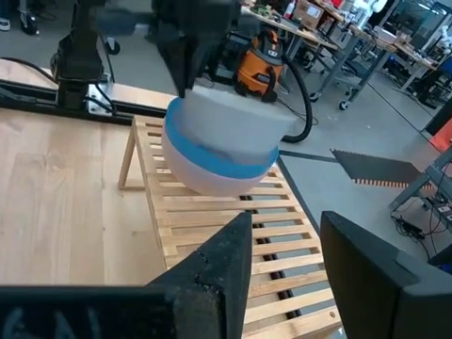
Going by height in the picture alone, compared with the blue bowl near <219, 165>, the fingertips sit lower.
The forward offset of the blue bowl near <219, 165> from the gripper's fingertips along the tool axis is 11 in.
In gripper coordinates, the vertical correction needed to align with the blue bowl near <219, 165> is 3 in down.
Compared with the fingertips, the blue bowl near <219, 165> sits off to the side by 2 in to the left.
